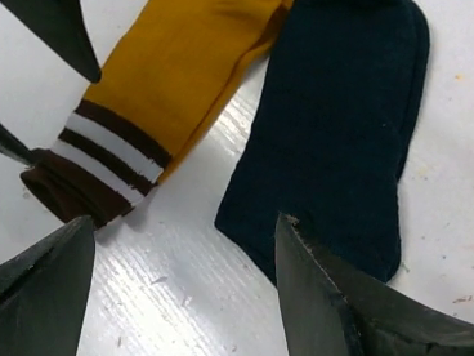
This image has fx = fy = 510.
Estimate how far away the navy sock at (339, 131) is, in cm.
27.3
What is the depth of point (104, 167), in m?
0.31
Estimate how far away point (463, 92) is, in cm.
27.1
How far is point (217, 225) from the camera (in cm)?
27.3
